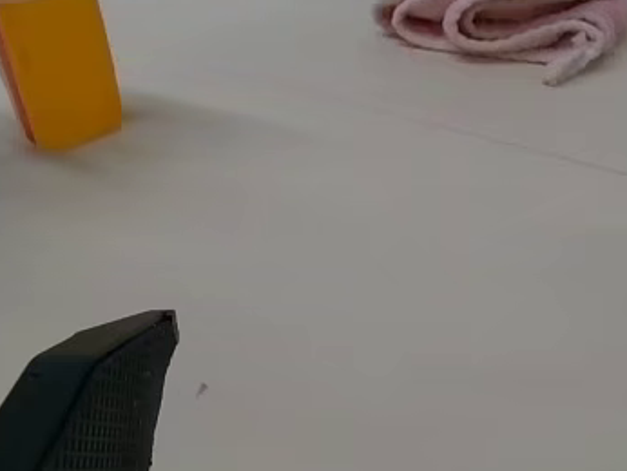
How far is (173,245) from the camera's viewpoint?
333mm

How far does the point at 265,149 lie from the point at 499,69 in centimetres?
18.1

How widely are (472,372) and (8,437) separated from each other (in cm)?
20.8

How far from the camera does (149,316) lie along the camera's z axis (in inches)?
3.97

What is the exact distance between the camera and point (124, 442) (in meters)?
0.08

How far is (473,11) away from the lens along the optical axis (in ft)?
1.62

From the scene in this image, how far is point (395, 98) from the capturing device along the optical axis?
1.491 feet

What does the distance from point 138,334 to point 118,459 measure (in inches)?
0.67

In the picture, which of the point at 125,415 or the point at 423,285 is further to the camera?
the point at 423,285

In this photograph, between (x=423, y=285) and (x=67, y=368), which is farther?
(x=423, y=285)

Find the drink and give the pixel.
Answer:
(55, 62)

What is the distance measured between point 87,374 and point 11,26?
362mm

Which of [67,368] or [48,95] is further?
[48,95]

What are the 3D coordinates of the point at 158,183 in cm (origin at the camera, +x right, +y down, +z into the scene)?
(-8.1, -2.7, 38.3)

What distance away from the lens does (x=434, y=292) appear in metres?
0.29

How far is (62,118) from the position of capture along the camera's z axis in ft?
1.39

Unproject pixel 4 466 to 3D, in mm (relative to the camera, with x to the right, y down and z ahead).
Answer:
(-27, 20, 62)

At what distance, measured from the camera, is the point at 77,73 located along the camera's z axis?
0.42 meters
